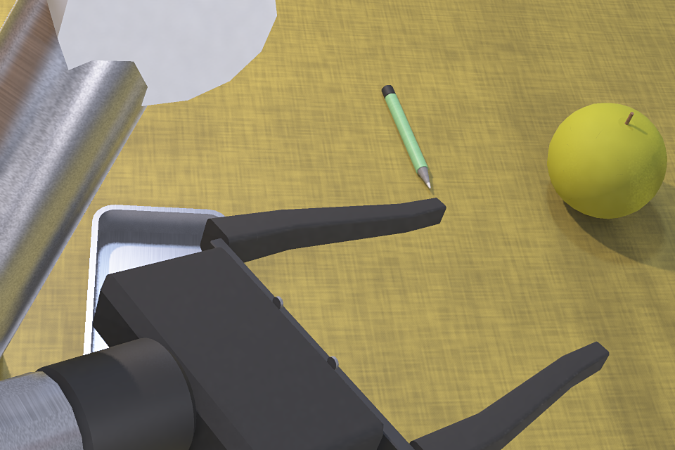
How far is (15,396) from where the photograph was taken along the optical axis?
0.334 m

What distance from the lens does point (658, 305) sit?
2.523 ft

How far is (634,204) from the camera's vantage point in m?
0.771

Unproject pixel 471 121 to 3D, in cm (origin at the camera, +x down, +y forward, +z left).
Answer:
(-7.7, 84.9, -10.1)

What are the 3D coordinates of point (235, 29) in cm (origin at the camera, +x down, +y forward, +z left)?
(-4.9, 28.1, 2.5)

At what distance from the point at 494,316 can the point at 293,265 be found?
0.135 meters

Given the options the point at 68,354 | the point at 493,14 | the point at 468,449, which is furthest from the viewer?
the point at 493,14

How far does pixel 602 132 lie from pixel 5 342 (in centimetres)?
53.8

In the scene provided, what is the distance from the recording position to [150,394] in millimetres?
354

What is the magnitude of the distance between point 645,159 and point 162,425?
49.2 centimetres

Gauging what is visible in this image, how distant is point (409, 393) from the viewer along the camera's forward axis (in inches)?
27.13

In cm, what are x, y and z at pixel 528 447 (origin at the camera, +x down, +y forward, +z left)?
(13.4, 68.0, -11.5)

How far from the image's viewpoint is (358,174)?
0.795 metres

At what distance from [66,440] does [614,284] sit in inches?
20.34

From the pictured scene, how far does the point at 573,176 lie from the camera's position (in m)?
0.767

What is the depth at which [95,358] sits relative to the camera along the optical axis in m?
0.358

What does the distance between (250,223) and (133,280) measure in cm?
7.1

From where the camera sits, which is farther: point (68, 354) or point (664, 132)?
point (664, 132)

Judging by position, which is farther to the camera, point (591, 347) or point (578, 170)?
point (578, 170)

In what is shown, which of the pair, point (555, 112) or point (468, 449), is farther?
point (555, 112)

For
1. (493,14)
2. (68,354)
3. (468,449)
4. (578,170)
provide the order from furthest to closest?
(493,14) → (578,170) → (68,354) → (468,449)

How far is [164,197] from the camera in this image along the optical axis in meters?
0.751

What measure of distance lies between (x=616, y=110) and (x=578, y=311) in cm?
14.1
